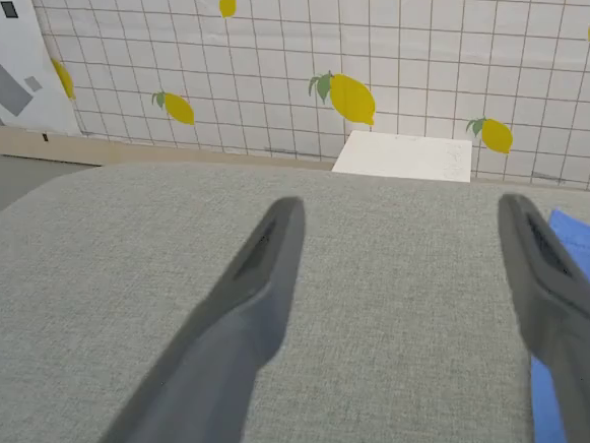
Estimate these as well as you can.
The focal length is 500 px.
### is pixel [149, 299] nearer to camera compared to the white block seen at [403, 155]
Yes.

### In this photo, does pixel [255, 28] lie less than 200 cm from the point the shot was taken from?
Yes.

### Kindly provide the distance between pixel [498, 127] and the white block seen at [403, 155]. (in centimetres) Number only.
17.2

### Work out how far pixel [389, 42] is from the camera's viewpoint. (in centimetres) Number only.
77.0

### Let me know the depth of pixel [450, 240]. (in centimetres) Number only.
29.0

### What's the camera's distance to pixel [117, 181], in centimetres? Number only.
41.4

